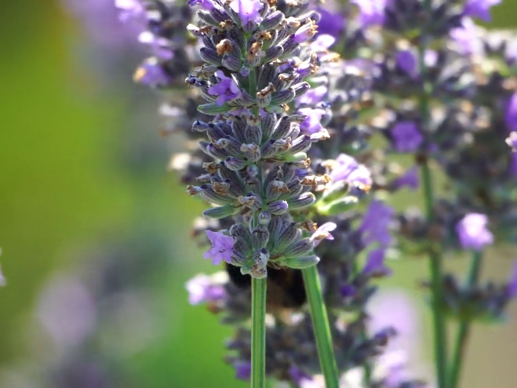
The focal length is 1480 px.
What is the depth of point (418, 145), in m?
0.26
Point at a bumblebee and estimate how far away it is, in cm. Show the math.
Location: (276, 287)
Opposite edges: (225, 269), (304, 296)
Size in pixels = sqrt((304 - 225)**2 + (296 - 269)**2) = 83 px
Real size ~ 1.3 cm
Distance = focal length * real size / size in pixels = 1480 * 1.3 / 83 = 23.2 cm
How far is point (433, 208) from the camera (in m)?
0.27
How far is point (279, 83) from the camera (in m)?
0.20
